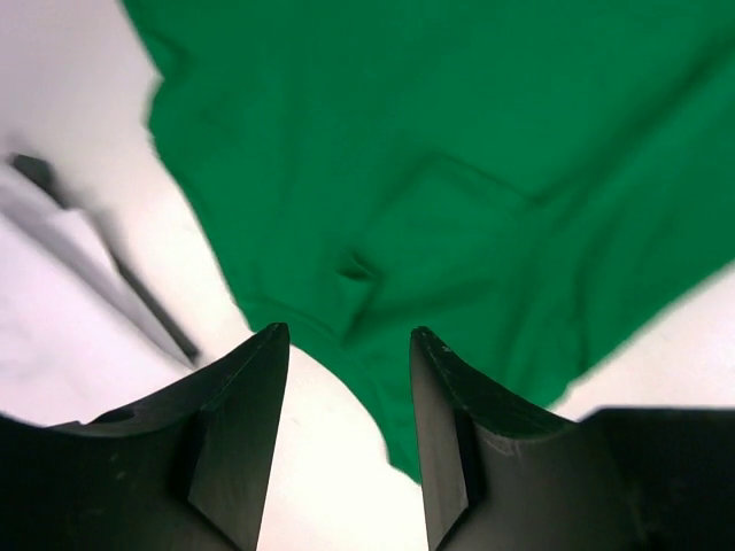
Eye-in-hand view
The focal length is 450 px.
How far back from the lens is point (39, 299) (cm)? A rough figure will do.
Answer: About 33 cm from the camera.
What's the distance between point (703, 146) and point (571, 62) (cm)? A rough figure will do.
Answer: Roughly 10 cm in a straight line.
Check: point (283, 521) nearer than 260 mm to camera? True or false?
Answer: False
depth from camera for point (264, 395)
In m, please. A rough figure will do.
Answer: 0.12 m or so.
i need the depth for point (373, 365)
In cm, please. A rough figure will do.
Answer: Depth: 35 cm.
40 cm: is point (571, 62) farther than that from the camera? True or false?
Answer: False
